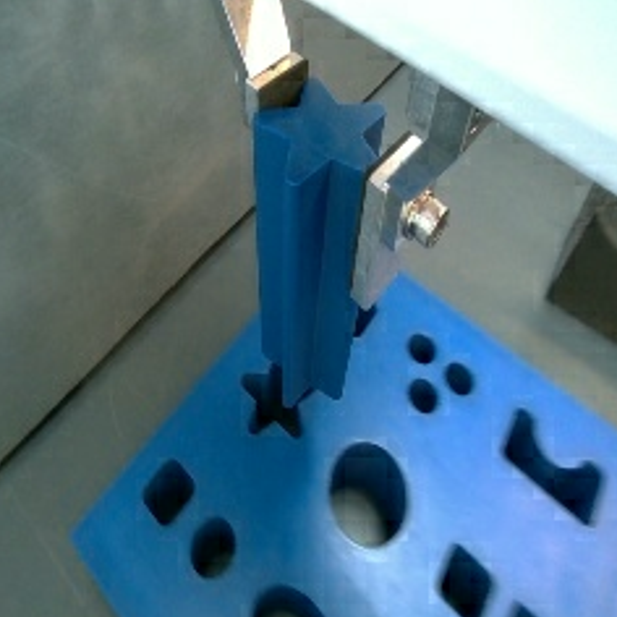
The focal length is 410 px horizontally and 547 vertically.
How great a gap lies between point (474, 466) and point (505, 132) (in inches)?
14.66

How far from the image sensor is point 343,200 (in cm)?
12.5

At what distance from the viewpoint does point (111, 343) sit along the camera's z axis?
0.306m

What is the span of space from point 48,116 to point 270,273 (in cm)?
22.4

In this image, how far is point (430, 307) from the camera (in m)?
0.287

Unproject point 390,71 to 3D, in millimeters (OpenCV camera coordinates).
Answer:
(108, -234, 544)

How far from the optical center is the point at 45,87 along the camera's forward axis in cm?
27.9

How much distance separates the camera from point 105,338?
0.303 m

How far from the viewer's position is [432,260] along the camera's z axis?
0.380 meters

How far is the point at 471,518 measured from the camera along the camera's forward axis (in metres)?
0.218

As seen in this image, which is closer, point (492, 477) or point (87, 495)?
point (492, 477)

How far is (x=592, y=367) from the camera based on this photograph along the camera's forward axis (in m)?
0.332

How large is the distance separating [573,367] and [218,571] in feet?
0.961

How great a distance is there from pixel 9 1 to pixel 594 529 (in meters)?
0.430

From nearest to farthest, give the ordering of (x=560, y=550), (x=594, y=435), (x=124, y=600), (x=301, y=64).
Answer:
(x=301, y=64)
(x=124, y=600)
(x=560, y=550)
(x=594, y=435)

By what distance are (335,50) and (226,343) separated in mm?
317

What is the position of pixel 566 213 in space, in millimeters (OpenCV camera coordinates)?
(264, -73, 425)

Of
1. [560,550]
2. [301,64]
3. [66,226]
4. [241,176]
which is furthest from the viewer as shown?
[241,176]

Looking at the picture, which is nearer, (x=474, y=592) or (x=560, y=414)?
(x=474, y=592)

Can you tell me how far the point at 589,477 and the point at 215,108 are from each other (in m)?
0.346

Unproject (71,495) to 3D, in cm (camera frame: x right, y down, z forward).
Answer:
(-15.4, 9.1, 25.8)

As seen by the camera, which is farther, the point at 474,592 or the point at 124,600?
the point at 474,592

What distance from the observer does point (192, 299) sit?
13.43 inches
